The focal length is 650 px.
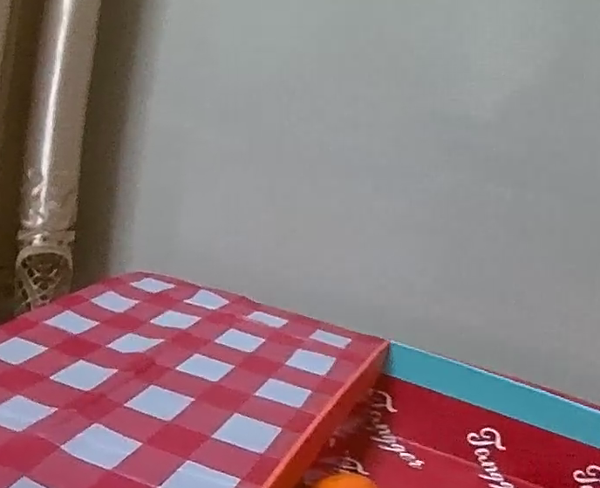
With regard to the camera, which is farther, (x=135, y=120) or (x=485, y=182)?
(x=135, y=120)

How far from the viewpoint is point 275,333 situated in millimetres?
502

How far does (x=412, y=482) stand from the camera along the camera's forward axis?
320mm

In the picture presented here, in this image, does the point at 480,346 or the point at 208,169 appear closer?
the point at 480,346

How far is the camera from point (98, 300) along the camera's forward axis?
496 mm

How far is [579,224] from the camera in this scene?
0.53 m

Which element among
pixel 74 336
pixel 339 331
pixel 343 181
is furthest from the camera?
pixel 343 181

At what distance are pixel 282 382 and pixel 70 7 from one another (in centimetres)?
39.4

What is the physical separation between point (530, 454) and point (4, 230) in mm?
496

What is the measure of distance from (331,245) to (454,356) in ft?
0.49

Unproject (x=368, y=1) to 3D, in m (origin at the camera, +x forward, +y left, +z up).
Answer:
(0.556, -0.060, 0.220)

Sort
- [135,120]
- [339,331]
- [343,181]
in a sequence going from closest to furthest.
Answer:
[339,331], [343,181], [135,120]

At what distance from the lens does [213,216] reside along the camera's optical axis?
0.62 m

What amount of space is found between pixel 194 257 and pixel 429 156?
0.24 metres

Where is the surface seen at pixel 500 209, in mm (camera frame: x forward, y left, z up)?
(547, -171, 35)

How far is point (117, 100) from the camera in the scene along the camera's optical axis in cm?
63.8

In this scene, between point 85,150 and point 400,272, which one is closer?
point 400,272

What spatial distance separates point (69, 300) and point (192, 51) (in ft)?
0.89

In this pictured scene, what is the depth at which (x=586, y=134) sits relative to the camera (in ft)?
1.70

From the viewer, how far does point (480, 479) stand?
33.4cm

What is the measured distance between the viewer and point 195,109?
2.023 ft

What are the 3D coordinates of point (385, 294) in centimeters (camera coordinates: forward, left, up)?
(58.5, -7.7, -4.5)

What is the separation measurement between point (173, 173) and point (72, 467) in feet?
1.29
